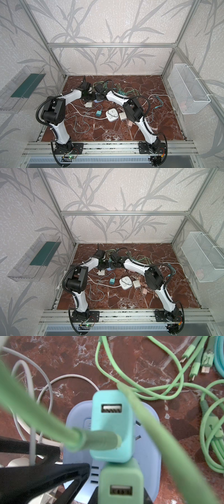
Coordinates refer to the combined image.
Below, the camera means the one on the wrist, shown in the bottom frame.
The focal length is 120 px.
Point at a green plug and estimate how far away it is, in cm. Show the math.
Location: (120, 480)
Endpoints: (98, 493), (144, 493)
Span in the image = 144 - 98 = 46 px
Real span ~ 2.6 cm
Distance = focal length * real span / span in the image = 120 * 2.6 / 46 = 6.8 cm
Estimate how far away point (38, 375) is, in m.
0.18
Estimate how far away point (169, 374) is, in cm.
14.6
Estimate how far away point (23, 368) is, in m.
0.19
